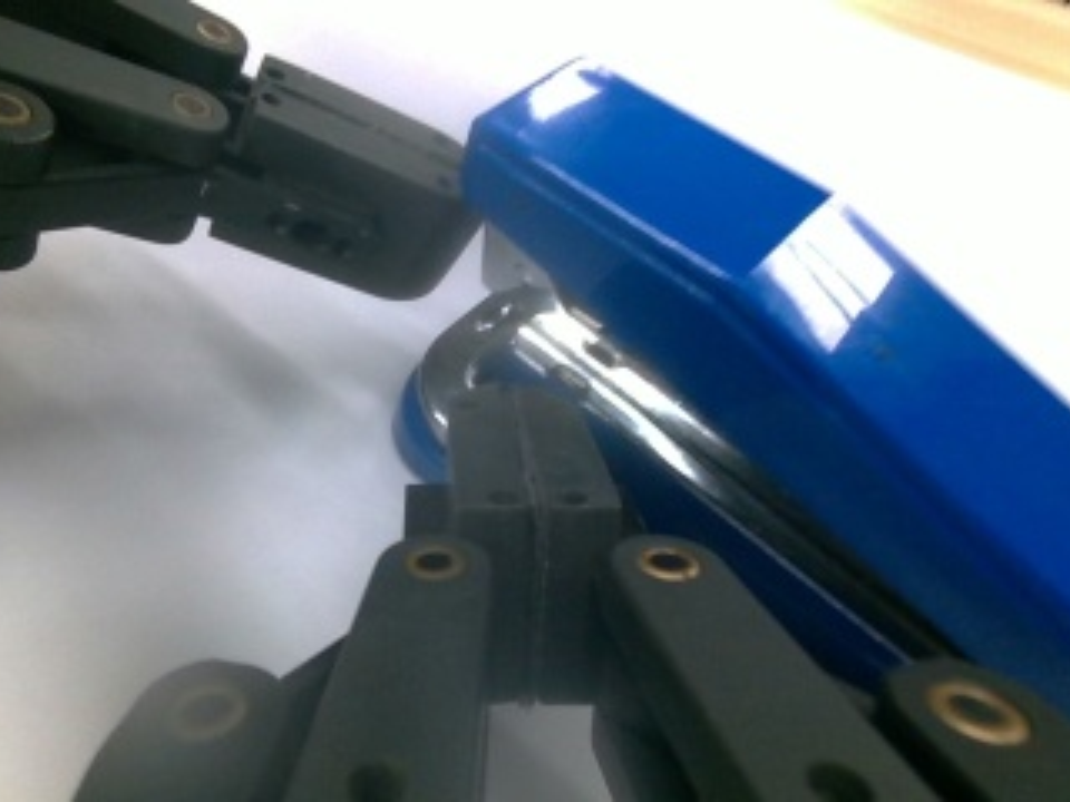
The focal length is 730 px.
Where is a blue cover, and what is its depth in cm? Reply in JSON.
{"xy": [750, 289], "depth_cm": 7.8}
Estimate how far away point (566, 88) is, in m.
0.10
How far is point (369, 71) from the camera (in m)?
0.20
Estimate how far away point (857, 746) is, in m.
0.05
